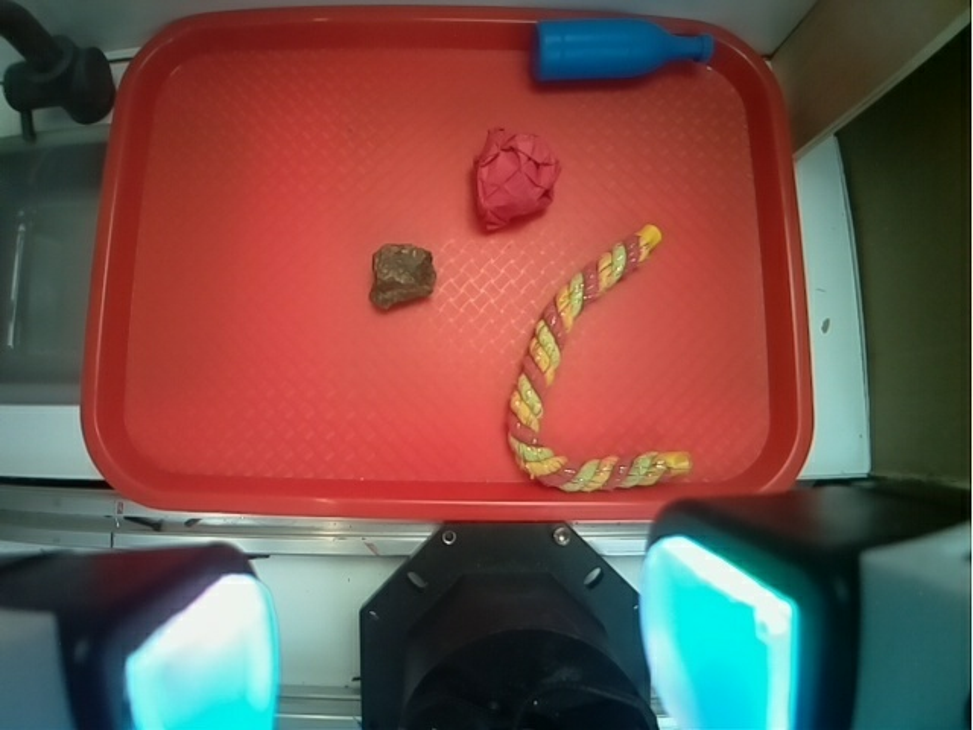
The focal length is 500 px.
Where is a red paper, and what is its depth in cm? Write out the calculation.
Position in the image: (514, 177)
Edge pixels: (517, 133), (517, 222)
Span in pixels = 222 − 133 = 89 px
Physical span ≈ 4.7 cm
Distance = focal length × physical span / span in pixels = 500 × 4.7 / 89 = 26.4 cm
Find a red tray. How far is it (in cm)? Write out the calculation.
Position in the image: (244, 425)
Edge pixels: (95, 263), (800, 263)
Span in pixels = 800 − 95 = 705 px
Physical span ≈ 41.4 cm
Distance = focal length × physical span / span in pixels = 500 × 41.4 / 705 = 29.4 cm
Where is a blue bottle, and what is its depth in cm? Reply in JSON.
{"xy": [607, 49], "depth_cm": 28.6}
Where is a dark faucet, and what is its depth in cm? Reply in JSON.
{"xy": [52, 78], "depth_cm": 26.6}
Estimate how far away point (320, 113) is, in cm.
30.3
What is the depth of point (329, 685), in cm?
27.7
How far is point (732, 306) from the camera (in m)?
0.299
